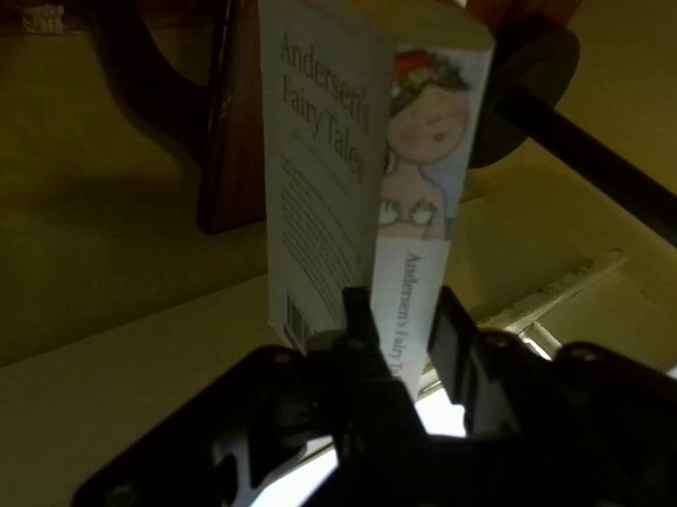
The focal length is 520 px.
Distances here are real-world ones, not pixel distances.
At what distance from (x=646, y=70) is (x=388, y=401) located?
2.811ft

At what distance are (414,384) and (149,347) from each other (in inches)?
11.18

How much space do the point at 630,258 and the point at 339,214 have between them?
1.858ft

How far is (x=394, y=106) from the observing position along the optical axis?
0.422 feet

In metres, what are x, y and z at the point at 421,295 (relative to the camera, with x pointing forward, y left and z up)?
(0.160, -0.025, -0.013)

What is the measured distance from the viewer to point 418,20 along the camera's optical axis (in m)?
0.131

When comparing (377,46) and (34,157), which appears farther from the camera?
(34,157)

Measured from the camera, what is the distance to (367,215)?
15.2 cm

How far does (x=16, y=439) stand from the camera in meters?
0.332

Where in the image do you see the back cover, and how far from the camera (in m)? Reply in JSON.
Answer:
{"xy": [318, 233], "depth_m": 0.186}

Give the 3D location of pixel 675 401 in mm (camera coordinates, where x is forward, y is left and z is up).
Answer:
(107, -67, -30)

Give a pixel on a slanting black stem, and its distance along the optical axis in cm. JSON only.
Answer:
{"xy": [621, 183], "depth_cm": 45.6}

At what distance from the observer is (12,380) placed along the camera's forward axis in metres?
0.359

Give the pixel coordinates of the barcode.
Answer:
[295, 324]

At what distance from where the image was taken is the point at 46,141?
55.5 centimetres

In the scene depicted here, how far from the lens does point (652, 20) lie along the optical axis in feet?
2.479

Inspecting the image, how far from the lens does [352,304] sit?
154 millimetres

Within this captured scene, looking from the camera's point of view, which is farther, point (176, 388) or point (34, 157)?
point (34, 157)

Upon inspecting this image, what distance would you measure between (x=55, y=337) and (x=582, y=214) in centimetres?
60.2
